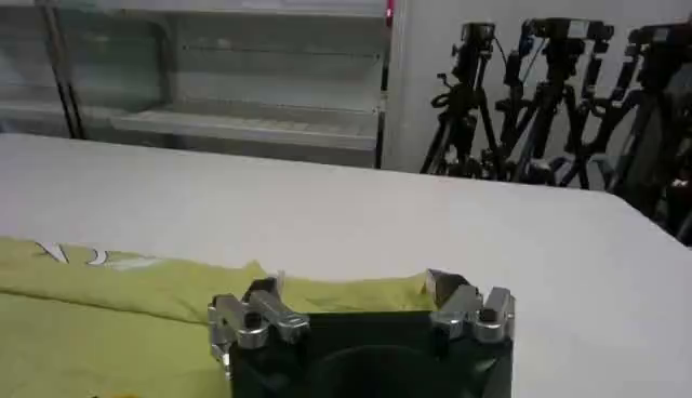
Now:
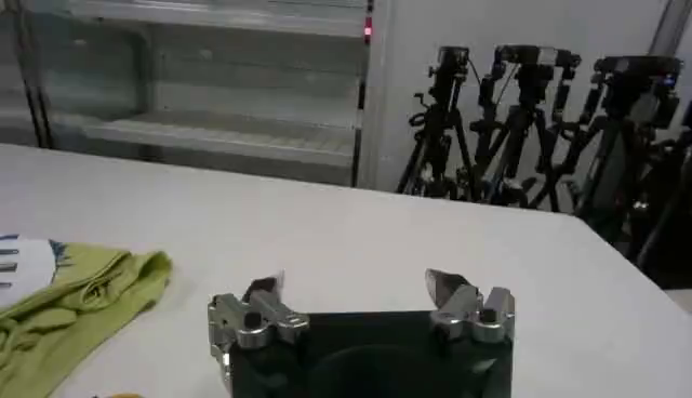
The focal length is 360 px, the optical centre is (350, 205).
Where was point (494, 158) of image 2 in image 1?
[521, 138]
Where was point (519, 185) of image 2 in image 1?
[547, 165]
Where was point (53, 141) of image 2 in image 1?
[84, 133]
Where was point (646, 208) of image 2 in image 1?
[685, 185]
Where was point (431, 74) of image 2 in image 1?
[455, 52]
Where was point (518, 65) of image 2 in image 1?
[546, 40]
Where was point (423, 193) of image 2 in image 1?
[447, 174]
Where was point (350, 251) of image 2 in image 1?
[382, 232]
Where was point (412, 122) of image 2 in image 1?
[435, 104]
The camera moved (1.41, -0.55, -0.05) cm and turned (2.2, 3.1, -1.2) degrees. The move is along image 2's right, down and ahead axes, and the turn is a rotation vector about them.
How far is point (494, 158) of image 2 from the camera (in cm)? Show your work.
Same point in image 1: (521, 138)
Lens distortion: small
Without the rotation = (521, 138) rotated by (-2.2, -3.1, 1.2) degrees = (498, 157)
Parallax in x = 498 − 494 = 4 px, too small to triangulate
Estimated depth ≈ 119.7 cm
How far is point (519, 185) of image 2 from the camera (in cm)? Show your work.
Same point in image 1: (547, 165)
Lens distortion: small
Without the rotation = (547, 165) rotated by (-2.2, -3.1, 1.2) degrees = (522, 184)
Parallax in x = 522 − 519 = 3 px, too small to triangulate
Estimated depth ≈ 123.1 cm
